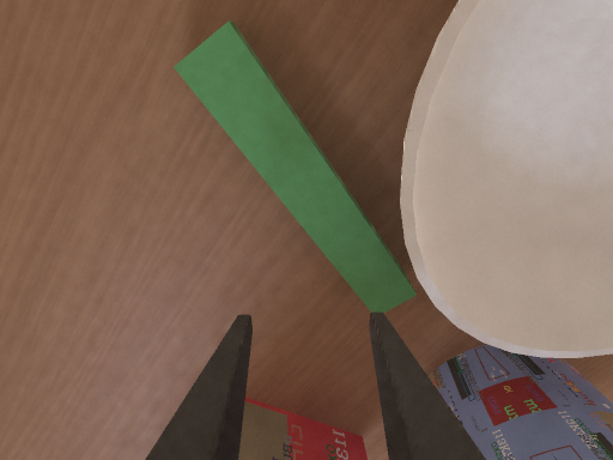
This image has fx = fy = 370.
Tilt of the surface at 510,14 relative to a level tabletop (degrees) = 38
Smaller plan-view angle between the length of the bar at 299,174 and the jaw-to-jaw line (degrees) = 57
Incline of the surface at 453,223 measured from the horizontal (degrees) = 47
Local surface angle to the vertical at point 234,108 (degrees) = 90
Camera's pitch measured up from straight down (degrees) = 30
